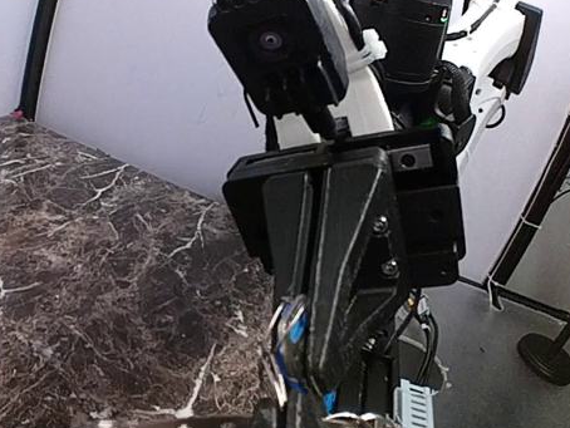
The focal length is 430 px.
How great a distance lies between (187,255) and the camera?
0.547m

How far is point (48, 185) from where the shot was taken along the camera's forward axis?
56.9cm

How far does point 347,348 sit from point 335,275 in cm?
2.5

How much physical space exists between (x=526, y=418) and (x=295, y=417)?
51.6 centimetres

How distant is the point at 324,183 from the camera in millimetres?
155

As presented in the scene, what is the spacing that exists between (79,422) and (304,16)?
1.063 ft

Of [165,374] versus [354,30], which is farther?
[165,374]

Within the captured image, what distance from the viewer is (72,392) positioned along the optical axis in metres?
0.306

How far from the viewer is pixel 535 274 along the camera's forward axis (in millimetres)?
859

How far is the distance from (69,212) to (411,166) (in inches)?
19.50

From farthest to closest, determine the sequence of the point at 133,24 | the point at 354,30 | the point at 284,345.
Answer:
the point at 133,24 → the point at 354,30 → the point at 284,345

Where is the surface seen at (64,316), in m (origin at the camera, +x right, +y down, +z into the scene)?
(-0.213, 0.103, 0.374)

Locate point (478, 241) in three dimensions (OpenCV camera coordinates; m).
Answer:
(0.353, 0.054, 0.731)

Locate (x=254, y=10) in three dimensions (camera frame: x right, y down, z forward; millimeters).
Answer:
(-9, -61, 119)

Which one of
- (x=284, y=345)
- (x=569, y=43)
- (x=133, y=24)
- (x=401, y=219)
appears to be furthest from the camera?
(x=133, y=24)

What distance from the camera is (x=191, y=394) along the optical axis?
0.355 m

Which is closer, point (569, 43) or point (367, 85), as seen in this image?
point (367, 85)

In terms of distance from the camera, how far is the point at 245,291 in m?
0.522

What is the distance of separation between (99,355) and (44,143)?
0.486 meters

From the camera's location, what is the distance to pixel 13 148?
616mm

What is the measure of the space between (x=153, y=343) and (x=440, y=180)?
12.88 inches

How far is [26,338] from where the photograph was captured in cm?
33.1

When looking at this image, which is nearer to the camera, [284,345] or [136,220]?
[284,345]
